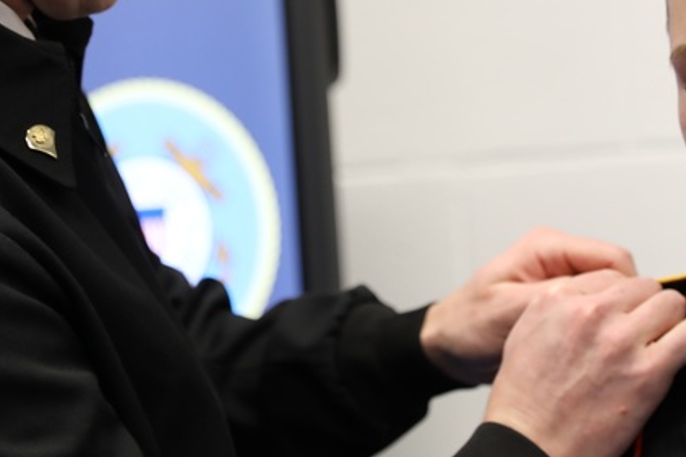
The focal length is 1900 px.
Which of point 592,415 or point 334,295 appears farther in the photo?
point 334,295

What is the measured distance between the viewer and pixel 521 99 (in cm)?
238

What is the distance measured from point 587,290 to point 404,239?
849 mm

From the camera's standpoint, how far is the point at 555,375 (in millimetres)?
1523

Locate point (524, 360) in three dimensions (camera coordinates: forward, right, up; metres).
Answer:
(1.55, 0.15, -0.11)

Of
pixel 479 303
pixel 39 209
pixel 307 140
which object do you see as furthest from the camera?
pixel 307 140

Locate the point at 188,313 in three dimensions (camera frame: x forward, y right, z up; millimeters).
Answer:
(1984, -160, -88)

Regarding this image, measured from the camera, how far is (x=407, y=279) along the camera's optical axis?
8.04 ft

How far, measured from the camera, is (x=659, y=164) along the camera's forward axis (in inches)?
91.1

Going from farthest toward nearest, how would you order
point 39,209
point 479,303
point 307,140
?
point 307,140 → point 479,303 → point 39,209

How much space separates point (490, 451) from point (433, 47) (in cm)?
104

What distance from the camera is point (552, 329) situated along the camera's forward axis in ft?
5.12

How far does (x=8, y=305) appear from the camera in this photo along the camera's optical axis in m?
1.31

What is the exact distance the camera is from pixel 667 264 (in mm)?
2307

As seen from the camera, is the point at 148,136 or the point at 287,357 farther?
the point at 148,136

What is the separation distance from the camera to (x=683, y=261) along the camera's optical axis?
2.30m

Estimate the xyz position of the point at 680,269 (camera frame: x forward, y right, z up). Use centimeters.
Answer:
(230, 41, -5)

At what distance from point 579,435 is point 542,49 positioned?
3.11 feet

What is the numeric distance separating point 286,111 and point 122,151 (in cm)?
24

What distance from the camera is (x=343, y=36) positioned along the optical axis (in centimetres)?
248

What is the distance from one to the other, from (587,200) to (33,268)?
114cm

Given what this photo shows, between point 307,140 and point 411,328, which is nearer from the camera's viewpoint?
point 411,328

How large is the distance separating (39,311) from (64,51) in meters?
0.28
